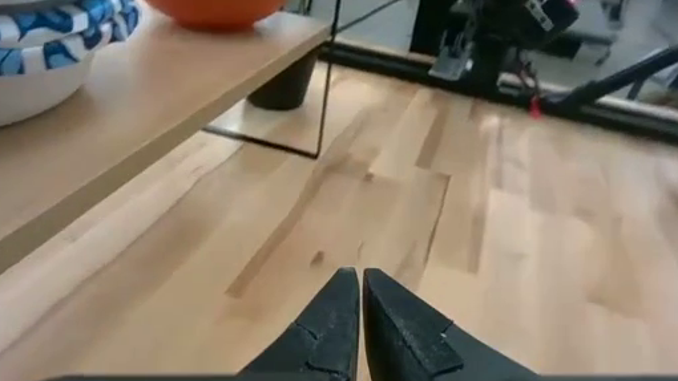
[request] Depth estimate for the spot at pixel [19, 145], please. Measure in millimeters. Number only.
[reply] 170
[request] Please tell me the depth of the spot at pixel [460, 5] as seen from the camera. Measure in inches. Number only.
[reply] 40.7
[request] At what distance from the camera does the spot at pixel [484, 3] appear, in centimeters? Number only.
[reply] 52.9
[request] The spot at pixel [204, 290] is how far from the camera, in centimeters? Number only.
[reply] 30.6
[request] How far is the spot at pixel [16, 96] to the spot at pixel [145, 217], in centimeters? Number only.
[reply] 21.6
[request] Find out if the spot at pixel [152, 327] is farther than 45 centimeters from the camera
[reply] No
